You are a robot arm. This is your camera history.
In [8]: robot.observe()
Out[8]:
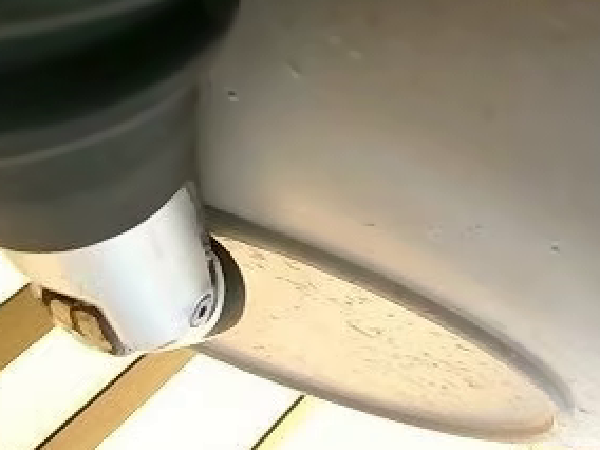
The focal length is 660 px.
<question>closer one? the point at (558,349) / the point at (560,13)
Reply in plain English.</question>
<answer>In the depth comparison of the point at (558,349) and the point at (560,13), the closer one is the point at (560,13).</answer>
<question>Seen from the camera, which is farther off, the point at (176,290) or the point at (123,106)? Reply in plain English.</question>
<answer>Between the point at (123,106) and the point at (176,290), the one that lies farther from the camera is the point at (176,290).</answer>
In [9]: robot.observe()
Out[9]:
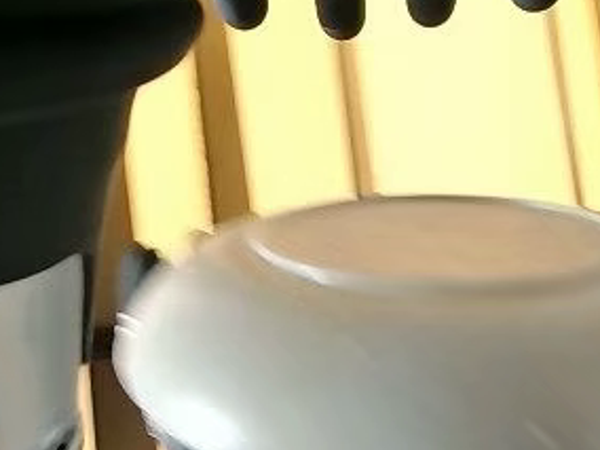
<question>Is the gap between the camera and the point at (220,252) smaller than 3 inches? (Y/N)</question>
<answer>N.</answer>
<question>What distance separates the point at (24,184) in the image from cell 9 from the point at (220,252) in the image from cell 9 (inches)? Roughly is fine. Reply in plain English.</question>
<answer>The point at (24,184) in the image from cell 9 and the point at (220,252) in the image from cell 9 are 4 inches apart.</answer>
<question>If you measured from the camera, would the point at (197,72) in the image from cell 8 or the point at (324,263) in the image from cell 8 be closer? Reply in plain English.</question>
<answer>Of the point at (197,72) in the image from cell 8 and the point at (324,263) in the image from cell 8, nearest the camera position is the point at (197,72) in the image from cell 8.</answer>
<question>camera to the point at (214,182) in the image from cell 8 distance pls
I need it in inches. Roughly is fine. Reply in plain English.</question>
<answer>From the lens, the point at (214,182) in the image from cell 8 is about 3 inches away.</answer>
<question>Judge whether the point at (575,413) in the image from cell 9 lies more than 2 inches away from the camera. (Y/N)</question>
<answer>Y.</answer>
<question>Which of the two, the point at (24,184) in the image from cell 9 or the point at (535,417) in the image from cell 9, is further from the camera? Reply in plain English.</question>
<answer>Of the point at (24,184) in the image from cell 9 and the point at (535,417) in the image from cell 9, the one with the larger depth is the point at (535,417) in the image from cell 9.</answer>
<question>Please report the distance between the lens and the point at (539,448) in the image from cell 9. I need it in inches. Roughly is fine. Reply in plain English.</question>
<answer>The point at (539,448) in the image from cell 9 is at a depth of 4 inches.</answer>
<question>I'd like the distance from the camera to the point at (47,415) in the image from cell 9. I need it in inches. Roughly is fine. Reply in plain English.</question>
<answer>Relative to the camera, the point at (47,415) in the image from cell 9 sits at a depth of 3 inches.</answer>
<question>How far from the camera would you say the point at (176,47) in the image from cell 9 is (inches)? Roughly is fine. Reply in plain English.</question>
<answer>The scene depth at the point at (176,47) in the image from cell 9 is 3 inches.</answer>
